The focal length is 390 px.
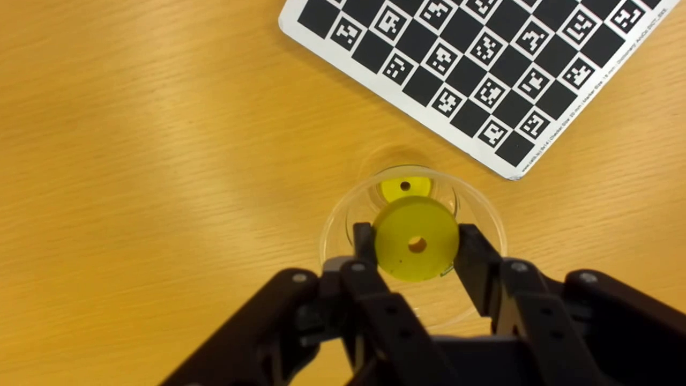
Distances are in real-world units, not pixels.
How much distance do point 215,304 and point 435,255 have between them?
0.27 meters

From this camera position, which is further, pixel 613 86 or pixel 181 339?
pixel 181 339

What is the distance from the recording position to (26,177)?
1.077ft

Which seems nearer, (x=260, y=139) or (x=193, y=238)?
(x=260, y=139)

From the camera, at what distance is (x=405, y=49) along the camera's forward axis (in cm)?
25.1

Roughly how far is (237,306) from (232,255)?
54 mm

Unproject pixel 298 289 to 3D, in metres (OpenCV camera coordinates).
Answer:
(-0.013, 0.027, 0.112)

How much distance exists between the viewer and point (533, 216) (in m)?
0.30

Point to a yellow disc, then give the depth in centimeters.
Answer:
[417, 222], 16.0 centimeters

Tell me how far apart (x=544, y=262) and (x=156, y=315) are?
1.147 feet

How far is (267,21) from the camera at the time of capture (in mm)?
266

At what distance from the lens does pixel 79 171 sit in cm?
32.2

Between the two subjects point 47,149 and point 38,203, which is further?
point 38,203

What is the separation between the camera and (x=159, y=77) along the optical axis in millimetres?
287

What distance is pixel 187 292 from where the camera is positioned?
36.0cm

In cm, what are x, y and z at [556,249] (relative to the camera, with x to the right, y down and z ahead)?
(16.9, 4.3, 31.3)

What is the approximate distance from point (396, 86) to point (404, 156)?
5.6 centimetres

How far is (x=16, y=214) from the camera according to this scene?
34.3 cm
